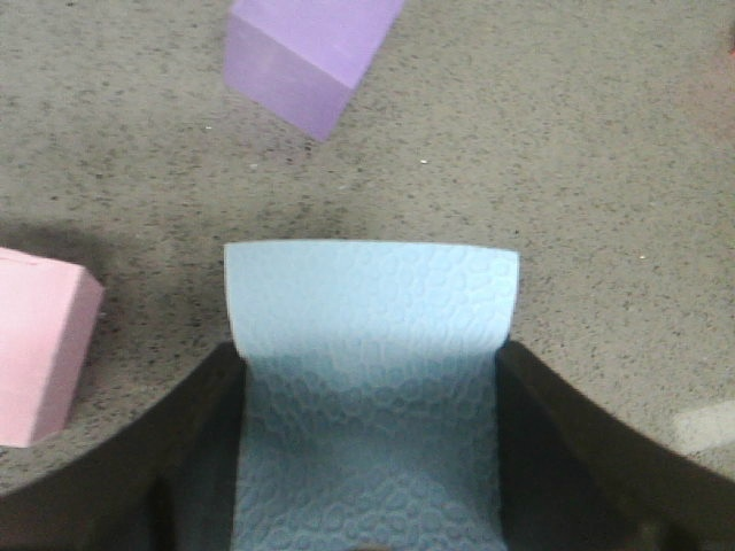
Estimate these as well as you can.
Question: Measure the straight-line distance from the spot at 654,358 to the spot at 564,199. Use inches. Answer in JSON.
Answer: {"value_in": 4.1}

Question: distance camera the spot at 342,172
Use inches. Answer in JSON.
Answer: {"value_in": 11.6}

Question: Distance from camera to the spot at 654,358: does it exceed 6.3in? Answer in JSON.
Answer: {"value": true}

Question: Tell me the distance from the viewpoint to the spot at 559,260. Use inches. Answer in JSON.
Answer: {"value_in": 12.7}

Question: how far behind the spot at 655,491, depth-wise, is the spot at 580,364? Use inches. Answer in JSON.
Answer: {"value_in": 9.7}

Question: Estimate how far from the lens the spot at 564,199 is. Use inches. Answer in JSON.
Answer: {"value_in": 13.1}

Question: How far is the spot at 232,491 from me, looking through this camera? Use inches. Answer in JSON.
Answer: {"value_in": 4.0}

